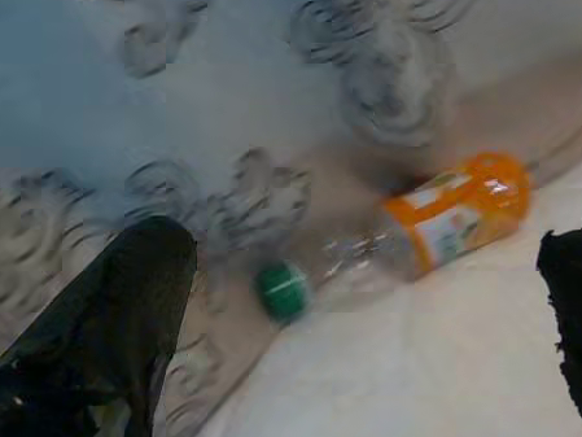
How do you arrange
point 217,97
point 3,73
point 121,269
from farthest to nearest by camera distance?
1. point 217,97
2. point 3,73
3. point 121,269

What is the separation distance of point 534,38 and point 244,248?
0.257 metres

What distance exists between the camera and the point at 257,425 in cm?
27.5

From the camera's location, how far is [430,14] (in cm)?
28.3

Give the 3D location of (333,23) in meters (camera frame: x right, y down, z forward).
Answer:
(0.020, -0.089, 0.236)

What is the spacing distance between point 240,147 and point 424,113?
4.96 inches

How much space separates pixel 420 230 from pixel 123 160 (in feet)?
0.593

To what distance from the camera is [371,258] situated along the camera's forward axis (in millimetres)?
329

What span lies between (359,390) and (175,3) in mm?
208

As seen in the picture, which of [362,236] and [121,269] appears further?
[362,236]

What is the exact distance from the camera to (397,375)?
0.933ft

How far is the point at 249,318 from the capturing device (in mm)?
305

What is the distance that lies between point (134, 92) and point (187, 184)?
0.052 metres

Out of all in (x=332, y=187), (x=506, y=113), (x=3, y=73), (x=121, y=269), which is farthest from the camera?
(x=506, y=113)

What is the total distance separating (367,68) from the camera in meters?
0.262

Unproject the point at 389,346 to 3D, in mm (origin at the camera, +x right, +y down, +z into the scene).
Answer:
(56, 73, 295)

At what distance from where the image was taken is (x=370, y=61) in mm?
260

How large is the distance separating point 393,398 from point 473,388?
1.74 inches

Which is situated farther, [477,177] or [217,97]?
[477,177]

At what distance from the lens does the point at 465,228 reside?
0.328 metres

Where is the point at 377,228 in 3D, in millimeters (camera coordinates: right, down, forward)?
(55, 7, 328)

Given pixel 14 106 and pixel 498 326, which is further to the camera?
pixel 498 326

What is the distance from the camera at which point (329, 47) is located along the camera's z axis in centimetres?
24.5
